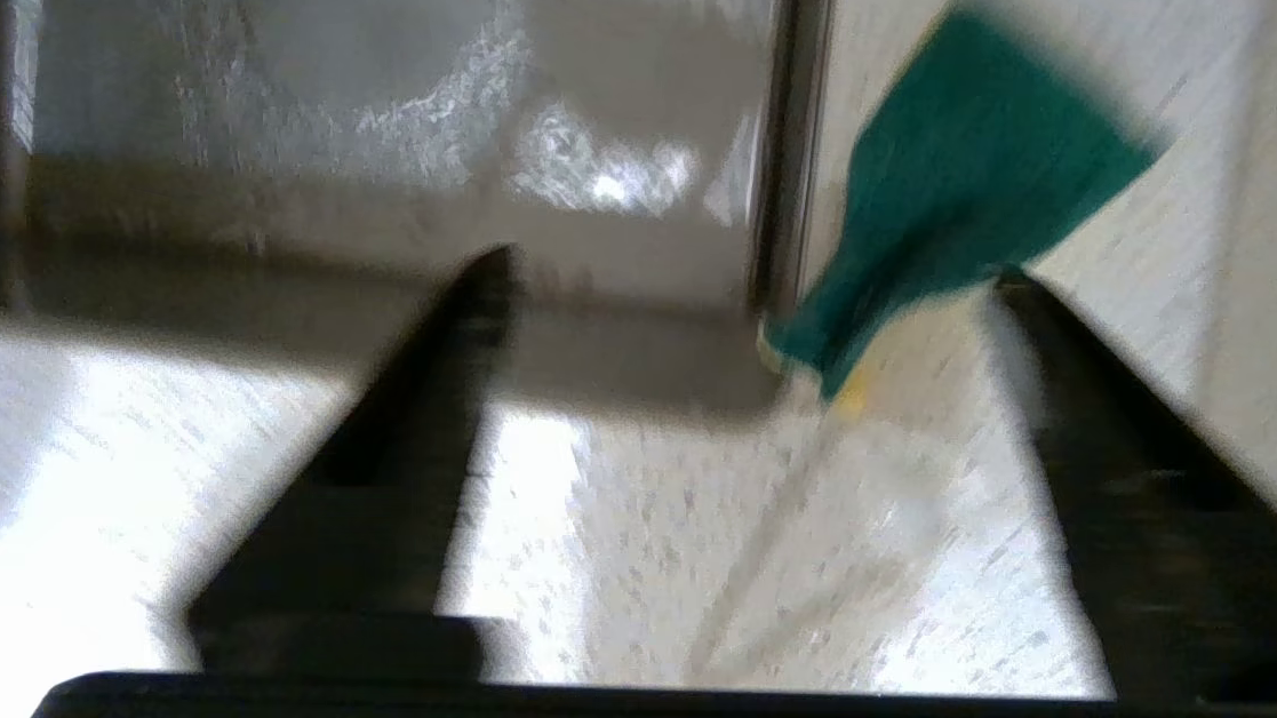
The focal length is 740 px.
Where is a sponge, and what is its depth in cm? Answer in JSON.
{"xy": [958, 182], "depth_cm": 19.1}
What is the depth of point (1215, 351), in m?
0.195
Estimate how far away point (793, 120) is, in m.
0.208
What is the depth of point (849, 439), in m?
0.204
